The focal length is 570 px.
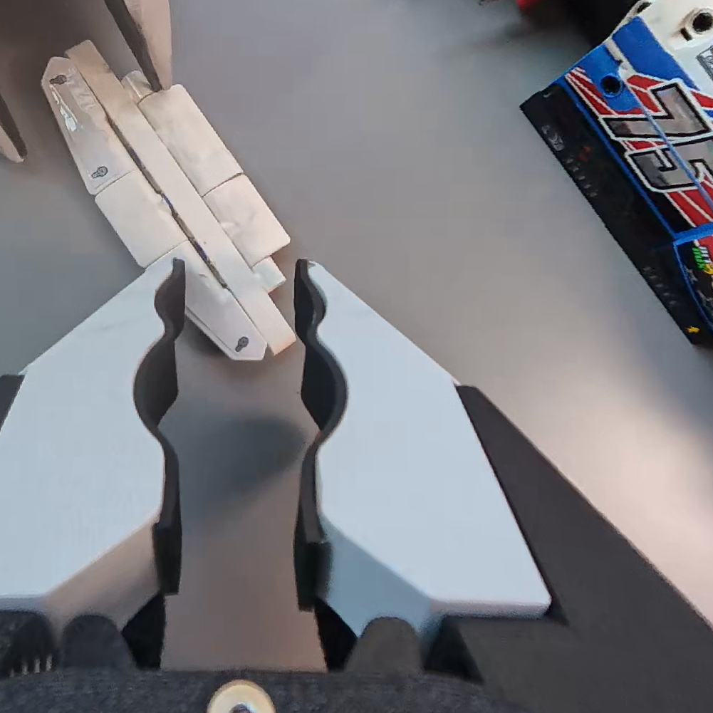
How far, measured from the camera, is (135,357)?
0.093 m

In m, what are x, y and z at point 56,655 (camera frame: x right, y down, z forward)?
(-0.035, 0.034, 0.062)

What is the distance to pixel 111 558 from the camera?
0.064 m

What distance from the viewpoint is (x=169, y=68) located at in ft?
0.469

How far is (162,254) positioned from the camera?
14.8 centimetres

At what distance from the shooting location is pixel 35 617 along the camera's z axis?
0.058m

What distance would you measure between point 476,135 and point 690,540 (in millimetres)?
142

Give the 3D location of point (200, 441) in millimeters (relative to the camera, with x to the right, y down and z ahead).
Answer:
(-44, 23, 152)

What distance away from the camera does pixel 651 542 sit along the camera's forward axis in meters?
0.201

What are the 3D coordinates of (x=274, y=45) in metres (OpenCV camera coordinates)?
(-0.027, -0.097, 0.170)

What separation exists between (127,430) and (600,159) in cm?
18.0

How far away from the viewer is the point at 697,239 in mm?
198

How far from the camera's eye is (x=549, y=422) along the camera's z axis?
0.630 feet

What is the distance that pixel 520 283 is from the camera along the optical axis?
0.194 m
